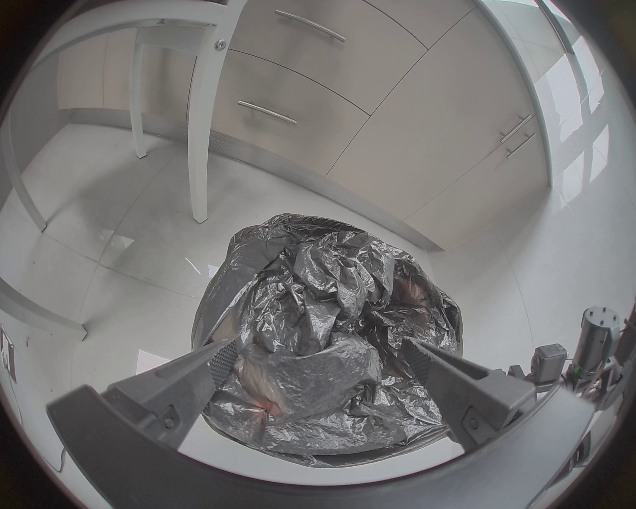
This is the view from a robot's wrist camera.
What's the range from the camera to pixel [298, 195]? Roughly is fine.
23 inches
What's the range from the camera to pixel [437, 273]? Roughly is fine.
33 inches
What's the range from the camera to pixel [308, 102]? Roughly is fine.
13 inches
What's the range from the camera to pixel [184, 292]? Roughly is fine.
11 inches
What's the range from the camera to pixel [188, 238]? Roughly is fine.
13 inches
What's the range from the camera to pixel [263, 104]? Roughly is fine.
13 inches
